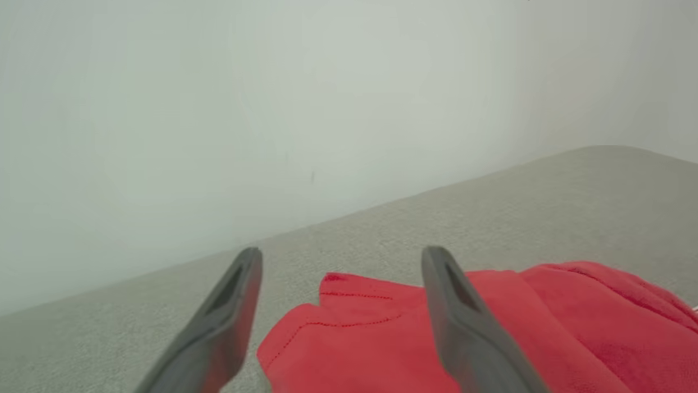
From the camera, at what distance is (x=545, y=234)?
359 millimetres

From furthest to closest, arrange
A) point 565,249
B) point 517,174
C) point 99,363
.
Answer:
1. point 517,174
2. point 565,249
3. point 99,363

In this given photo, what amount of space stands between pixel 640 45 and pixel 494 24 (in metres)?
0.39

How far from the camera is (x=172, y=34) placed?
466 mm

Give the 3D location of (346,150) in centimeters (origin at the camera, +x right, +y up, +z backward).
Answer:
(-0.4, 6.7, -60.3)

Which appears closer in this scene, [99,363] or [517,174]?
[99,363]

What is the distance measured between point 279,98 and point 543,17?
0.46 metres

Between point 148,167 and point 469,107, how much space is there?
49.8cm

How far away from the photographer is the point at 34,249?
457 millimetres

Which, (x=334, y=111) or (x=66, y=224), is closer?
(x=66, y=224)

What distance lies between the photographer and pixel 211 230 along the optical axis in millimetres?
548

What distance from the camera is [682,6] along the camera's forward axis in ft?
2.70

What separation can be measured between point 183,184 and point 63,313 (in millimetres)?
246

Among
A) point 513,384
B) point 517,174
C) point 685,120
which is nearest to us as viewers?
point 513,384

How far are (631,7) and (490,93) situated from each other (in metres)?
0.34

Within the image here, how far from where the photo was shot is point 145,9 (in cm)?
44.8

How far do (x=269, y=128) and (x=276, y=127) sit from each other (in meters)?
0.01

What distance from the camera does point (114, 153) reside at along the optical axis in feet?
1.54

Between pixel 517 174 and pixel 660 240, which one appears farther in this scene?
pixel 517 174

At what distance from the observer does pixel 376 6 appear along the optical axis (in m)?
0.56

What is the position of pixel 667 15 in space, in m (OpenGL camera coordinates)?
(0.628, 0.358, -0.811)

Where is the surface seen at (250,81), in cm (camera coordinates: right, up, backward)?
(-12.5, 14.5, -51.7)

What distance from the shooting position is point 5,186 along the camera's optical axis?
0.43m
